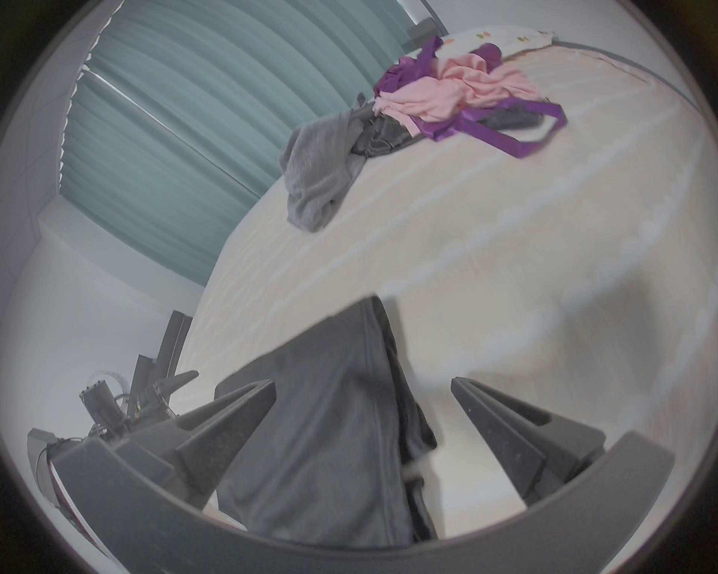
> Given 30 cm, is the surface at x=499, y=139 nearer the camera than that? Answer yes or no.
yes
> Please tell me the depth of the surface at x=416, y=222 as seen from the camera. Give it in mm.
179 mm
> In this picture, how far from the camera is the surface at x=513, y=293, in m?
0.101 m
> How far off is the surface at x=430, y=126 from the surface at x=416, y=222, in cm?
18.6 cm
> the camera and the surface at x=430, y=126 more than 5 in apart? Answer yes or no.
yes
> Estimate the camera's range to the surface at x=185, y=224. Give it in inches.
57.1 in
